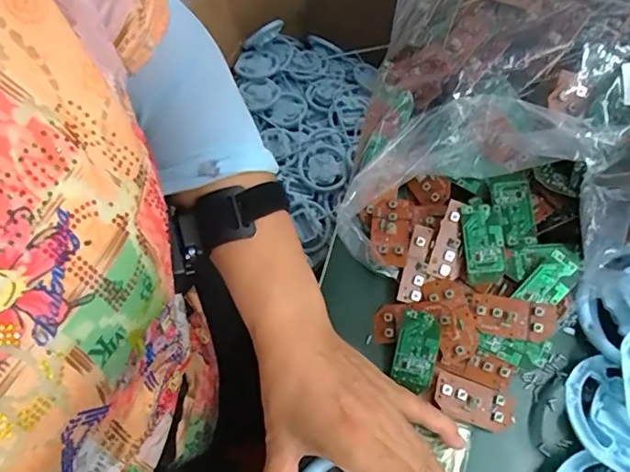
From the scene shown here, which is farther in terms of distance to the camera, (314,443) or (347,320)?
(347,320)

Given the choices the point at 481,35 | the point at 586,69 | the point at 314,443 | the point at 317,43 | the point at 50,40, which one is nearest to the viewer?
the point at 50,40

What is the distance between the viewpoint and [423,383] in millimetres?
386

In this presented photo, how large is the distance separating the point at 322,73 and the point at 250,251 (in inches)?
37.69

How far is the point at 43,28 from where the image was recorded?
210 millimetres

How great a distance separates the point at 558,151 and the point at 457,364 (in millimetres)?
169

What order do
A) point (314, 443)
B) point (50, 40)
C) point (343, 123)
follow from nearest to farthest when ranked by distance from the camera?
point (50, 40) < point (314, 443) < point (343, 123)

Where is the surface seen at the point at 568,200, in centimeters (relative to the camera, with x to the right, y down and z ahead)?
(19.4, -2.7, 40.6)

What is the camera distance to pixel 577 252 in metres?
0.41

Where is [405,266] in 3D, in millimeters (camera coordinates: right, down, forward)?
(71, 24, 414)

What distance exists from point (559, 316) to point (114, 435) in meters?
0.32

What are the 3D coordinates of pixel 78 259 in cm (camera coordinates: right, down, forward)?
(-9.2, 0.9, 20.7)

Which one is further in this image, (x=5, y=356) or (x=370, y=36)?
(x=370, y=36)

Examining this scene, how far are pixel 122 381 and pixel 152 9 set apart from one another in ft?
0.67

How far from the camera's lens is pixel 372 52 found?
1236 mm

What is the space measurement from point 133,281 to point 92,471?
119 mm

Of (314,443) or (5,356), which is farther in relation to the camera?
(314,443)

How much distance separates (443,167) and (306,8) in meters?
0.89

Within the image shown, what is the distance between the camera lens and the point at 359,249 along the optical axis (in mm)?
419

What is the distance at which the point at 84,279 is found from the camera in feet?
0.69

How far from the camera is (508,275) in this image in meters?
0.41

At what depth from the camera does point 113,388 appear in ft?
0.83

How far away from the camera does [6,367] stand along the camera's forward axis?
191 millimetres
